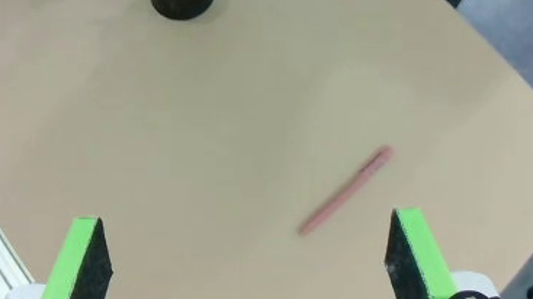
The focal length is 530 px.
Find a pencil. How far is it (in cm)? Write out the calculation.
Location: (387, 151)
Opposite edges: (302, 235), (390, 148)
Span in pixels = sqrt((390 - 302)^2 + (235 - 148)^2) = 124 px
Physical span ≈ 13.9 cm
Distance = focal length * physical span / span in pixels = 530 * 13.9 / 124 = 59.4 cm
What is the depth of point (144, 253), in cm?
54.1
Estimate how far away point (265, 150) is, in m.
0.582
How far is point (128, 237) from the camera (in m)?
0.548
